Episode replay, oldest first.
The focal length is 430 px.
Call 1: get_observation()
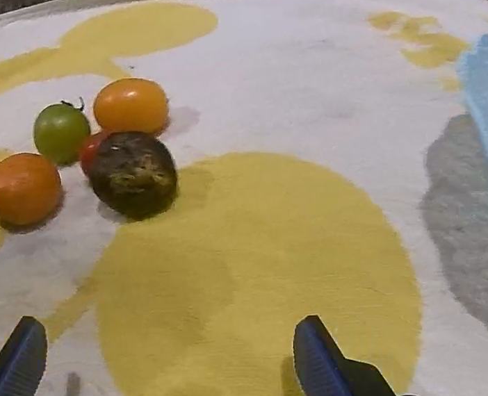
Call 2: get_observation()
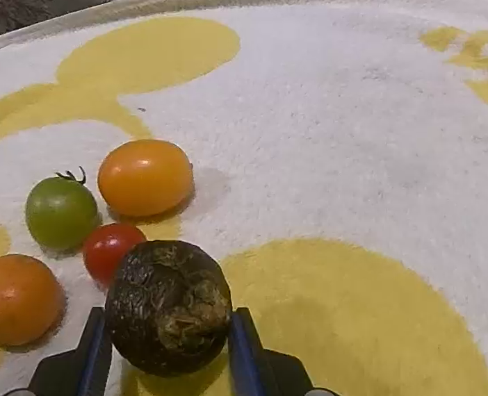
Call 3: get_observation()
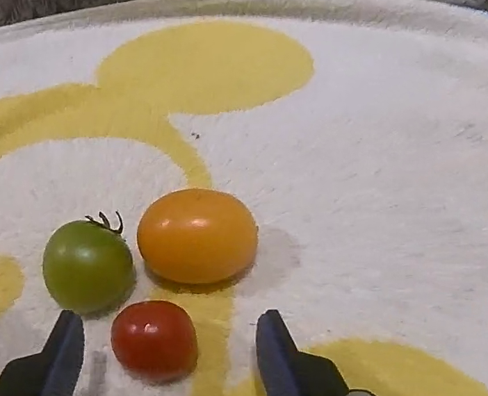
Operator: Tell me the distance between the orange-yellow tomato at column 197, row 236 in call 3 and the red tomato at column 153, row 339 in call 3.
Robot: 4cm
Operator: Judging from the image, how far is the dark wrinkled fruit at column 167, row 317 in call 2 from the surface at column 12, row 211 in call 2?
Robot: 15cm
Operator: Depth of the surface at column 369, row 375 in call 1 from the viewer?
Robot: 9cm
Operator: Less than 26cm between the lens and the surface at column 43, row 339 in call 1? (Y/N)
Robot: Y
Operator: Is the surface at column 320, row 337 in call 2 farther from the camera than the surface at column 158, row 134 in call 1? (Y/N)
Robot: N
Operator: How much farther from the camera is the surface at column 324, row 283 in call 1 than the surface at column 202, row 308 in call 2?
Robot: 5cm
